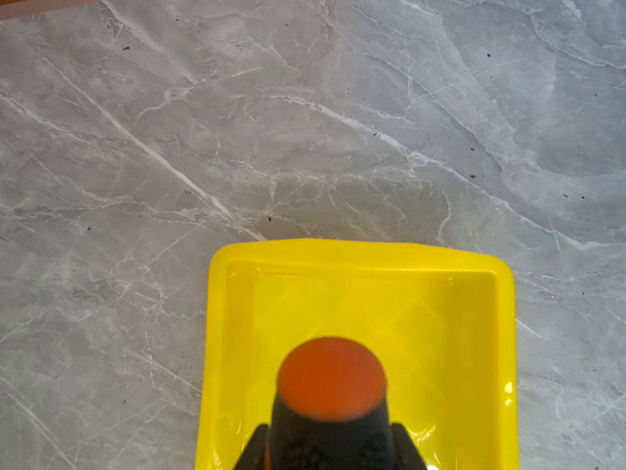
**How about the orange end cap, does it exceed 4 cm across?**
no

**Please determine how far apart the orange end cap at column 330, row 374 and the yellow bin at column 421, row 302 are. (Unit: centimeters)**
approximately 21.2 cm

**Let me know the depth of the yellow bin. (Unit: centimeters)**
approximately 26.6 cm

